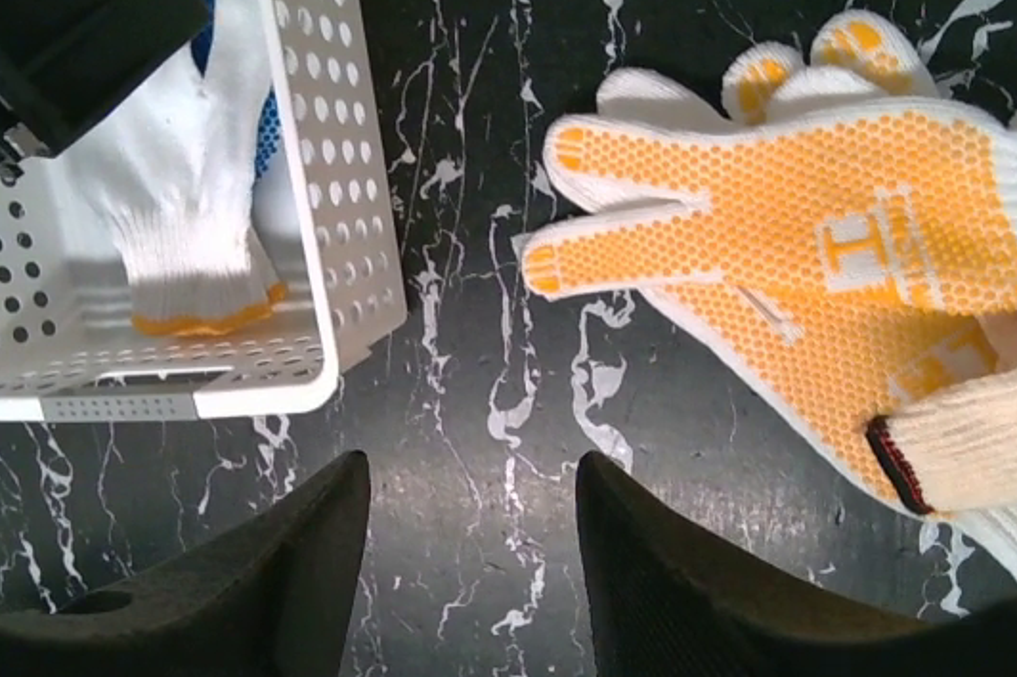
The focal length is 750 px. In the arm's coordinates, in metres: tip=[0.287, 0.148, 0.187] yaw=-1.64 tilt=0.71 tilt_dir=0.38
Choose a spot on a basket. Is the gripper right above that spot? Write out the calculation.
Basket: pixel (10, 276)
Going straight down, the gripper lands at: (625, 325)
Offset right in the picture ~ -0.292 m
Offset up in the picture ~ 0.012 m
Picture right, in the arm's axes = (cos(yaw), sin(yaw)) = (cos(-1.64), sin(-1.64)) = (-0.069, -0.998)
Picture up, in the arm's axes = (-sin(yaw), cos(yaw)) = (0.998, -0.069)
Move = offset right * picture right + offset up * picture up = -0.292 * (-0.069, -0.998) + 0.012 * (0.998, -0.069) = (0.032, 0.291) m
New position = tip + move = (0.287, 0.148) + (0.032, 0.291) = (0.319, 0.439) m
Distance to move = sqrt(0.032**2 + 0.291**2) = 0.293 m
Lined up (within 0.02 m)? 0.293 >= 0.02, so no
